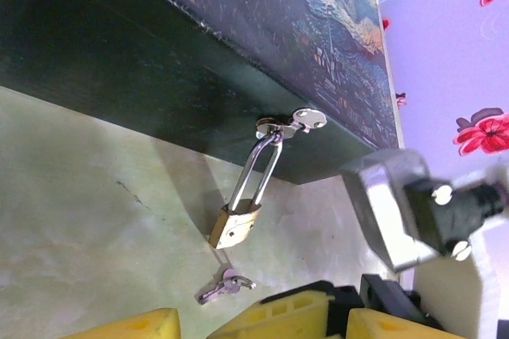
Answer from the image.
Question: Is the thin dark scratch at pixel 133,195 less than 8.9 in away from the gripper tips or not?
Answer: yes

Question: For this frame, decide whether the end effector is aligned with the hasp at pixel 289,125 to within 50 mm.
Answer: yes

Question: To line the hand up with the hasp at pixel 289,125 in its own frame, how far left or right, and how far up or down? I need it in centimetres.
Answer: Move 1.2 cm right and 2.3 cm up.

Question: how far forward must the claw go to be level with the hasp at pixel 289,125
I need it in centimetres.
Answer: 9.5 cm more.

